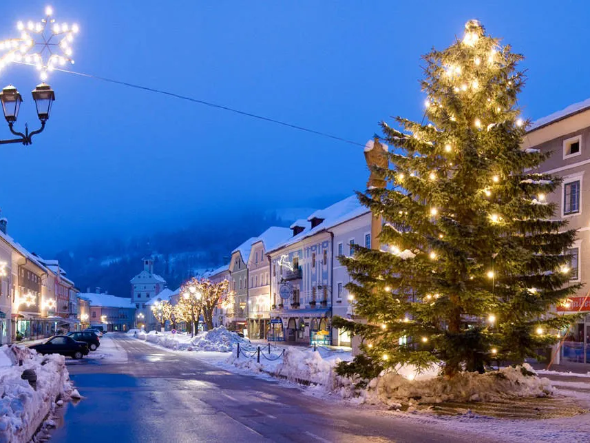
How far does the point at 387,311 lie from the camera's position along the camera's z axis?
1572 cm

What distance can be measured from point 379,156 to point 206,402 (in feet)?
27.6

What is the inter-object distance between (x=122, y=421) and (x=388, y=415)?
18.7 feet

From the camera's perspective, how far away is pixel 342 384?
17250 mm

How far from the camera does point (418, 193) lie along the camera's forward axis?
16166mm

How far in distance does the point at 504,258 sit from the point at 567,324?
261 cm

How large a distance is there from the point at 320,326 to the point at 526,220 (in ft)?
133

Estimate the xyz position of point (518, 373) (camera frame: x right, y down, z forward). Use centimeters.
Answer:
(588, 398, 1650)

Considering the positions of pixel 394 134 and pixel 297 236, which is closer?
pixel 394 134

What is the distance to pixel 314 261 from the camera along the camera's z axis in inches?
2250

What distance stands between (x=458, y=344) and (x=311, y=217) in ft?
154

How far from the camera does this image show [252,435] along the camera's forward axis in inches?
440

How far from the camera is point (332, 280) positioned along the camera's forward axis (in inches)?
2064

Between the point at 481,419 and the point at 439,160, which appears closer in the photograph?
the point at 481,419

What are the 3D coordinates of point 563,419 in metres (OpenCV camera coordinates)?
(5.37, 3.97, 12.58)

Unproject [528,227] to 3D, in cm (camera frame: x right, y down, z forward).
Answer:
(575, 15, 1548)

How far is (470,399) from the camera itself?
1527cm

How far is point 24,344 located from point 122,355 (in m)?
18.0

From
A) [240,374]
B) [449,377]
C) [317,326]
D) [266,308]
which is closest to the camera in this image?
[449,377]

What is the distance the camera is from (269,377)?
2412 centimetres

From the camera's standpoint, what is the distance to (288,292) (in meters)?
56.7

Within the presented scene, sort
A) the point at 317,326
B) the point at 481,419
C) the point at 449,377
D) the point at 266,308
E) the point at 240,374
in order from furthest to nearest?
the point at 266,308 > the point at 317,326 > the point at 240,374 > the point at 449,377 > the point at 481,419
